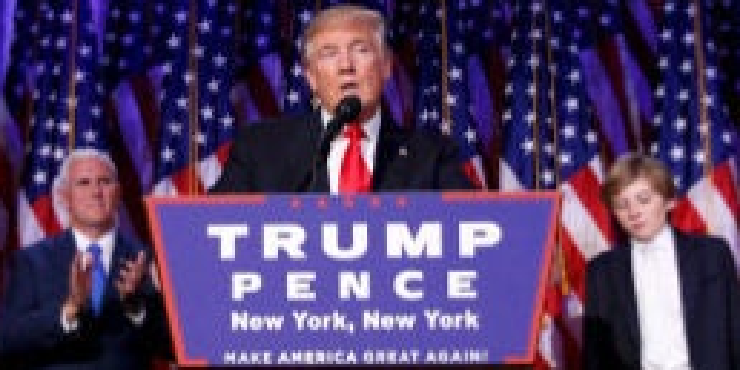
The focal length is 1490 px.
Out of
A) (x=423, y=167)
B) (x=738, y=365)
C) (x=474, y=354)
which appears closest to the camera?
(x=474, y=354)

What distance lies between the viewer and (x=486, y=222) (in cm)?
213

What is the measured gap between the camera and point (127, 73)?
17.8ft

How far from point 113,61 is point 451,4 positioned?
49.3 inches

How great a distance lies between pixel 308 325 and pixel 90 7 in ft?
12.0

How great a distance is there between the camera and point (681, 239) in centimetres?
409

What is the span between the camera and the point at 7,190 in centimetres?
535

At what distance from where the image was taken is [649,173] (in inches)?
161

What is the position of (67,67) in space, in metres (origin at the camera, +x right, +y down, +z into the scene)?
(-1.10, -0.43, 5.38)

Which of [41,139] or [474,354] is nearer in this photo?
[474,354]

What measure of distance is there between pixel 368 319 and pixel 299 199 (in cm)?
20

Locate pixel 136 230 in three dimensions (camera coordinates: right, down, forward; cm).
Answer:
(-84, 16, 532)

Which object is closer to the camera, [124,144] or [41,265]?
[41,265]

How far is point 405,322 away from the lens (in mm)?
2090

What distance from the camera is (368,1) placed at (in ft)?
17.7

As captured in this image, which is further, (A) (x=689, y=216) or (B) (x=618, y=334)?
(A) (x=689, y=216)

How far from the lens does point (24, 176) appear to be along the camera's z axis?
5.25m

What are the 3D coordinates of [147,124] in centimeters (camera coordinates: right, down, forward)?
(-80, -22, 538)

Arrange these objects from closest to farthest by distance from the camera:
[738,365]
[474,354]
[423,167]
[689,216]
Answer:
[474,354] < [423,167] < [738,365] < [689,216]

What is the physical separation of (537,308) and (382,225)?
0.25 meters

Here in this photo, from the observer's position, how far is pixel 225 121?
5.29m

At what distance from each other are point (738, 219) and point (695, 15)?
754mm

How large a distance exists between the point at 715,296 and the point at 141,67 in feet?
7.81
